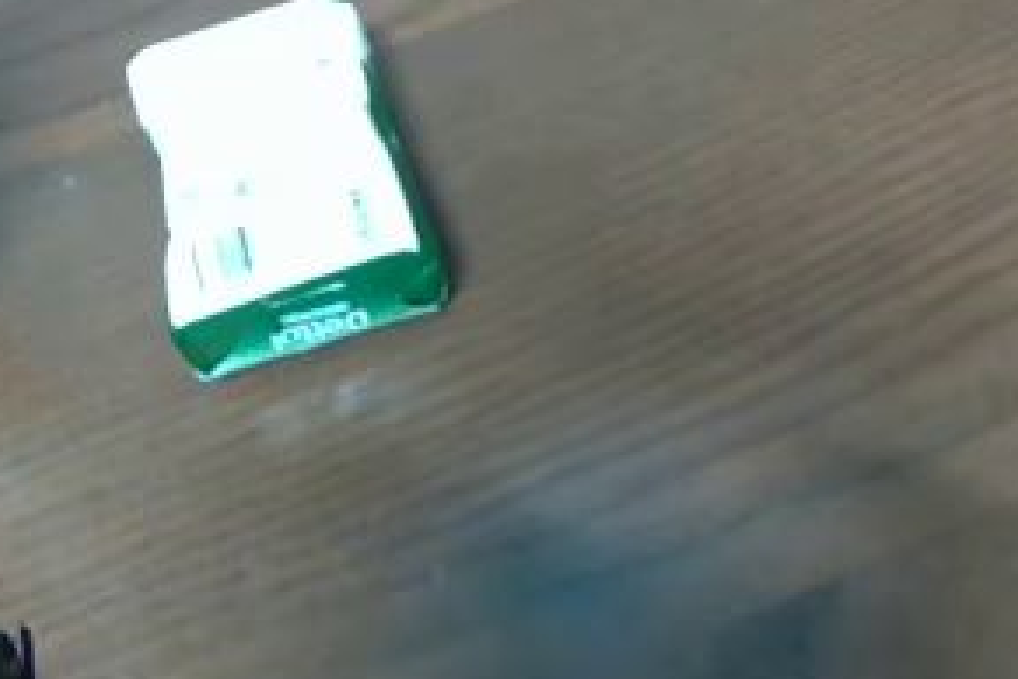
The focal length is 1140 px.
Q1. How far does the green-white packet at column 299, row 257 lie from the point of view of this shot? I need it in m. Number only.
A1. 0.234

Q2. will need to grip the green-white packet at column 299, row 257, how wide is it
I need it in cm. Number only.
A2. 5.2

